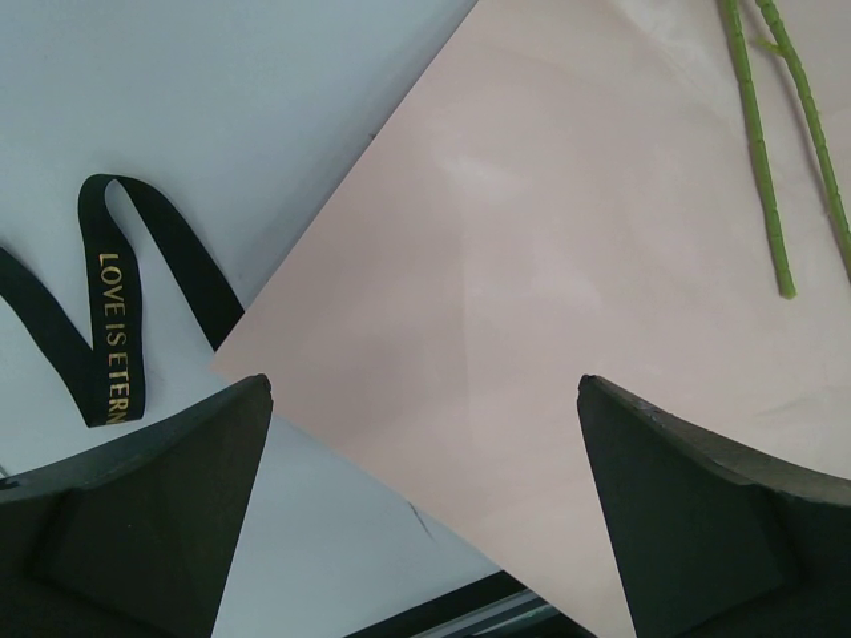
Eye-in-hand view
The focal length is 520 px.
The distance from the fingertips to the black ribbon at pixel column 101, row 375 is 21.5 centimetres.
